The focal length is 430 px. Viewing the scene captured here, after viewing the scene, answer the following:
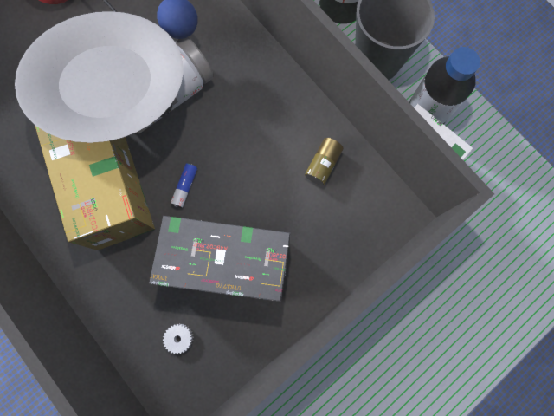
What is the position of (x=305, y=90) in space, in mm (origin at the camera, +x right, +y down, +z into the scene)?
(36, -146, 538)

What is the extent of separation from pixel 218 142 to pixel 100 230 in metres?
0.169

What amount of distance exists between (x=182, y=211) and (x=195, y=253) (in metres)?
0.097

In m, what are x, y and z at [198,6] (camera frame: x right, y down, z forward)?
(-0.100, -0.259, 0.565)

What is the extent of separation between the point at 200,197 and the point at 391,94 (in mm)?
243

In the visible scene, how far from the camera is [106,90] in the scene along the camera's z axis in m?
0.449

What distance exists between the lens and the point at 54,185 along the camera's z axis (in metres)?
0.444

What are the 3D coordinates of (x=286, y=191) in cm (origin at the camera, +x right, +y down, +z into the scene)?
(1.2, -2.0, 51.1)

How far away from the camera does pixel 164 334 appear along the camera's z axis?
0.468m

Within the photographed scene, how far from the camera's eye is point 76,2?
0.568 metres

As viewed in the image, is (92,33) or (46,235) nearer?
(92,33)

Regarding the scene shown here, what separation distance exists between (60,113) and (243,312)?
0.273m

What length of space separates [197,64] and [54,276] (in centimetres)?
28.3

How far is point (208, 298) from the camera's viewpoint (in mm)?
486

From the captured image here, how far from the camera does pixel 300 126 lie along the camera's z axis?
0.528 metres

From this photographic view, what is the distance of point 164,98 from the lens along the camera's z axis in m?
0.435

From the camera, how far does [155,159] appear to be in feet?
1.711

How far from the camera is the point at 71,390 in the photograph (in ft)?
1.218

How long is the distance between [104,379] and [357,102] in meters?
0.385
